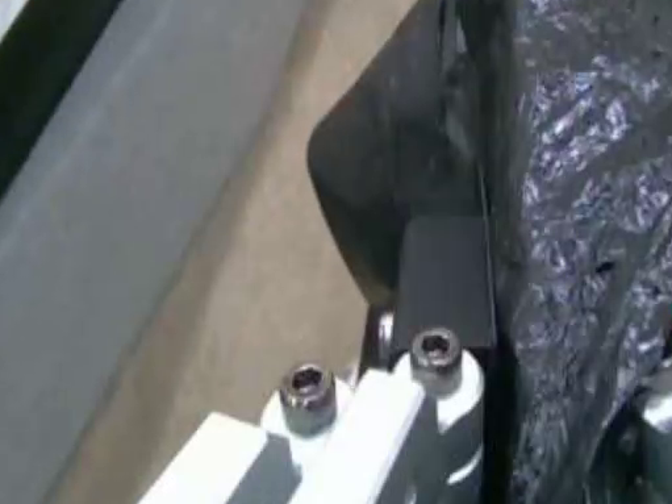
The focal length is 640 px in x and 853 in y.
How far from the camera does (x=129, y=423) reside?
0.580 metres

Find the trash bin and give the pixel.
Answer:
(634,108)

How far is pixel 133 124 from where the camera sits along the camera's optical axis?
20.80 inches

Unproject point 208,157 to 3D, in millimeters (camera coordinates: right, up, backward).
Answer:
(-116, 68, -631)

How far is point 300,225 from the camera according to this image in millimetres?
636

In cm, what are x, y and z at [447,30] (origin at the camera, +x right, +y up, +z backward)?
(2.3, 3.5, -13.2)

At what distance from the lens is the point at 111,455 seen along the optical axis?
570mm

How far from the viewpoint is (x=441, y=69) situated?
13.1 centimetres

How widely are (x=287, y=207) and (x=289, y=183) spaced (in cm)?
2.2

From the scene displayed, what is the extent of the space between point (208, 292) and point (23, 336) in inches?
6.64

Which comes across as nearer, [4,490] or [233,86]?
[4,490]

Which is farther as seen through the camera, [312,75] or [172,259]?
[312,75]

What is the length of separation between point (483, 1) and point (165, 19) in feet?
1.488

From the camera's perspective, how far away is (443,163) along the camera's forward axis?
0.429ft

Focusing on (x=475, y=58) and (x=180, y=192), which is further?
(x=180, y=192)

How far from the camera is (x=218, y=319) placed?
60.7cm

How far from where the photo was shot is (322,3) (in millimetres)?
771

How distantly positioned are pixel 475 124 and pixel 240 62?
54.9 cm
